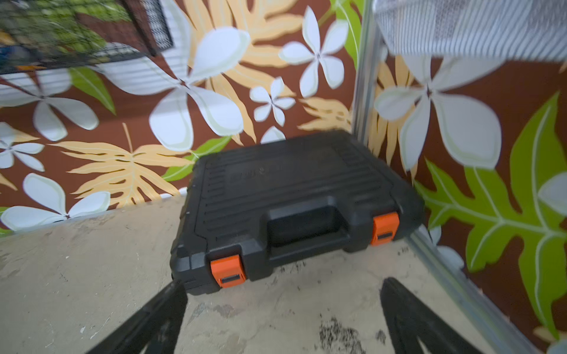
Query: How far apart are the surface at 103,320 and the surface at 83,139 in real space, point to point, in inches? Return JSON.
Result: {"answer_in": 12.6}
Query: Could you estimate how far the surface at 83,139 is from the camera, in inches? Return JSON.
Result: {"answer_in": 15.6}
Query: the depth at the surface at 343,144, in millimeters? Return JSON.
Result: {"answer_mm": 431}
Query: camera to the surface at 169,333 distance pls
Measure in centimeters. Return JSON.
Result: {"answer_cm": 8.3}
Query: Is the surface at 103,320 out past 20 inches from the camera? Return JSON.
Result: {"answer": false}
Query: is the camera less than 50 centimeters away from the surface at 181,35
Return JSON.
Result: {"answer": true}
